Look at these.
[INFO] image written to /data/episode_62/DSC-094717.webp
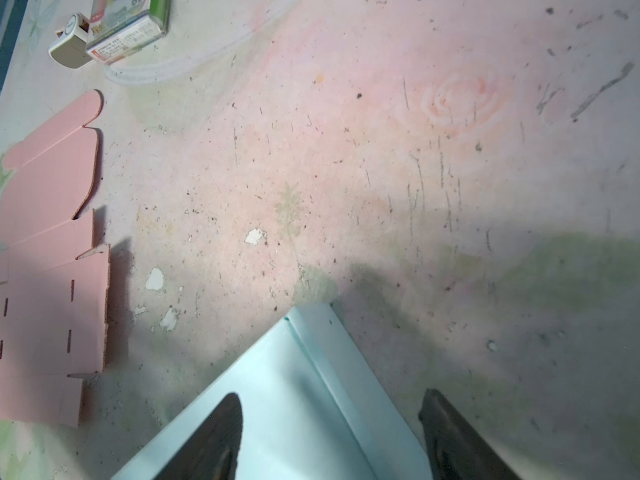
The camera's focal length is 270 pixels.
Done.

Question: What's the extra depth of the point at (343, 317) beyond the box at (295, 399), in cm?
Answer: 4.4

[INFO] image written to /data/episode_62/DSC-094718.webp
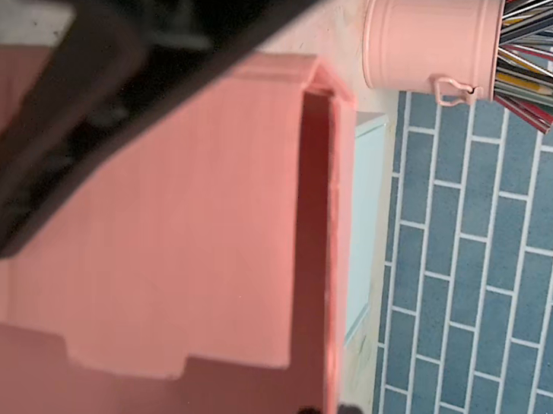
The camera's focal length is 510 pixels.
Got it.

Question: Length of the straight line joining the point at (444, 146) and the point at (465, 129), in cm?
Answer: 3.5

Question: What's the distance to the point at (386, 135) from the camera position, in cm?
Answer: 61.4

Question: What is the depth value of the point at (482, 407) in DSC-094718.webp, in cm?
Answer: 75.7

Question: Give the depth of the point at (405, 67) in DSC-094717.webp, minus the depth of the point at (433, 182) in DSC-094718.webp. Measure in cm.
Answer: -52.8

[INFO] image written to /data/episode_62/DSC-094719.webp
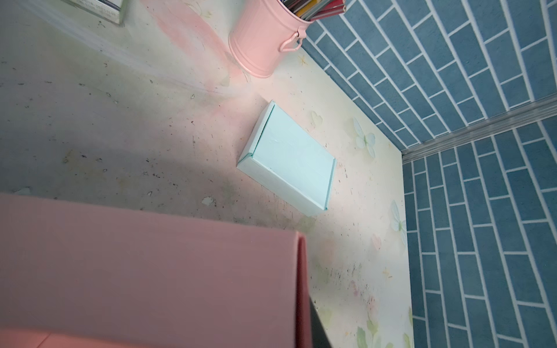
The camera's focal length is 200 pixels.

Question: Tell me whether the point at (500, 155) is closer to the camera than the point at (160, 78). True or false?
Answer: false

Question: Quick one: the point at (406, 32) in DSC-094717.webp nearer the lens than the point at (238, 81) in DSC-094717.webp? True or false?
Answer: true

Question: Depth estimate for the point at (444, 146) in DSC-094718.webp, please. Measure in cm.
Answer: 66.3

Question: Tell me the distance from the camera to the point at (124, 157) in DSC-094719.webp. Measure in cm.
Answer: 20.9

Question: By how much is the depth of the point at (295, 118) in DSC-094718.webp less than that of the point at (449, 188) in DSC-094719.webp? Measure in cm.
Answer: 51.6

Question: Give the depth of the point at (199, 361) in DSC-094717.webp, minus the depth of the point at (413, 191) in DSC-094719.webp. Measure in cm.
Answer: -48.0

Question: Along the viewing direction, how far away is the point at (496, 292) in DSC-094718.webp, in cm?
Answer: 69.5

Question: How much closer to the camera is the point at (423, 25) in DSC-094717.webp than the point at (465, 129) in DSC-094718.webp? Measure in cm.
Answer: 48.7

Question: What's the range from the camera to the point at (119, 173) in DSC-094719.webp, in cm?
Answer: 20.3

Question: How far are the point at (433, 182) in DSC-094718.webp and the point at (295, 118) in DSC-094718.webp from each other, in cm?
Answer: 65.0

